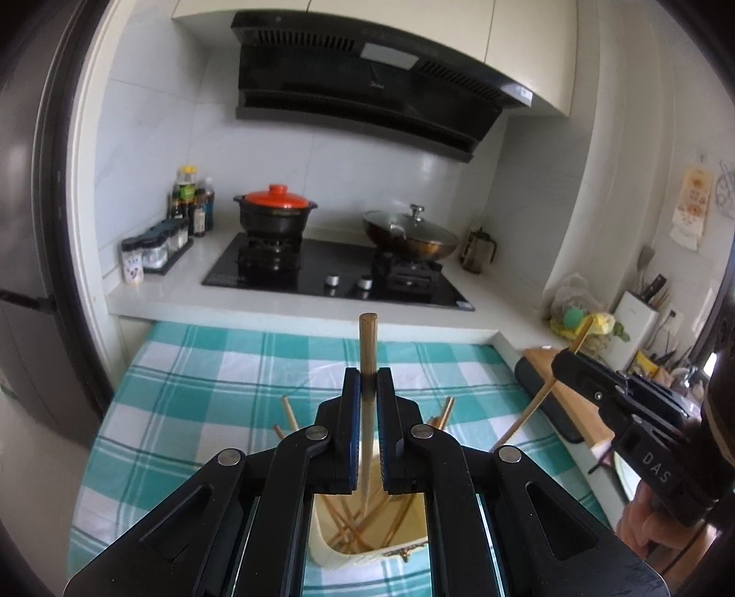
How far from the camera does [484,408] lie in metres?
0.536

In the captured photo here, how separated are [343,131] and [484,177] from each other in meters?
0.640

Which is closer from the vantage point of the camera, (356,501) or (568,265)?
(356,501)

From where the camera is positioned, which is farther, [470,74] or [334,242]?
[334,242]

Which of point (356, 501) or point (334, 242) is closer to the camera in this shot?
point (356, 501)

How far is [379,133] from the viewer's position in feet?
2.838

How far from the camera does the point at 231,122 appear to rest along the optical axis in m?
0.808

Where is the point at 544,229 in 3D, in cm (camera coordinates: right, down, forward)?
(62.2, -25.8, 81.8)

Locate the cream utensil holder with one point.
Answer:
[322,547]

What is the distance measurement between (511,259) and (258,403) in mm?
986

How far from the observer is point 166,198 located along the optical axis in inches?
28.75

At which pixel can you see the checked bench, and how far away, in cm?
[193, 391], 41.9 cm

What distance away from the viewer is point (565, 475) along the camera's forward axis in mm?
383

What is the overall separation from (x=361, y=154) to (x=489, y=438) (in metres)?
1.002

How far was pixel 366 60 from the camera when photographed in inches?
24.52

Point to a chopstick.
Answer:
(368, 349)

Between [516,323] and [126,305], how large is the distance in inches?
42.51

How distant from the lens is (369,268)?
90.3 cm

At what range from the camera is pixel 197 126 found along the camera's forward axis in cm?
77.3

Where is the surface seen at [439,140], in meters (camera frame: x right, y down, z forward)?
(0.277, -0.607, 0.902)
